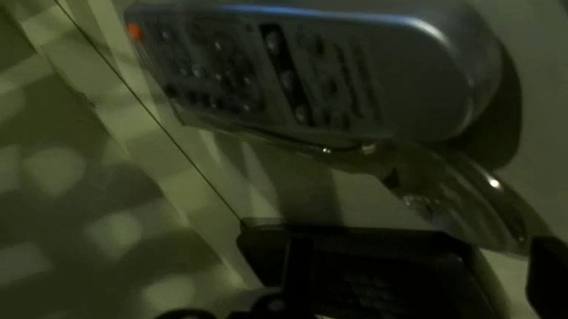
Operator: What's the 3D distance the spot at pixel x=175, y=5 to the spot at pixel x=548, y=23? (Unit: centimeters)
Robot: 12.7 centimetres
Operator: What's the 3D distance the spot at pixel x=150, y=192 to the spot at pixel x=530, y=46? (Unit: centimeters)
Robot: 22.7 centimetres
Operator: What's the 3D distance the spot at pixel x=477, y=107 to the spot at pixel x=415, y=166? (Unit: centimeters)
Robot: 4.8 centimetres
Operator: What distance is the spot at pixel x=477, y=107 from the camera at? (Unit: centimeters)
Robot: 13.2 centimetres
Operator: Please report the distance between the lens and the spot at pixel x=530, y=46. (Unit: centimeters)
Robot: 13.7 centimetres
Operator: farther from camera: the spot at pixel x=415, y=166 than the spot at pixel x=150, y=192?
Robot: no
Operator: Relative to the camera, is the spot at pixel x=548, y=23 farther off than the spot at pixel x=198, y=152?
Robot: no
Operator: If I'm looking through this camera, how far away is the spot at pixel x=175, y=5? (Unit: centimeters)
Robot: 20.3 centimetres
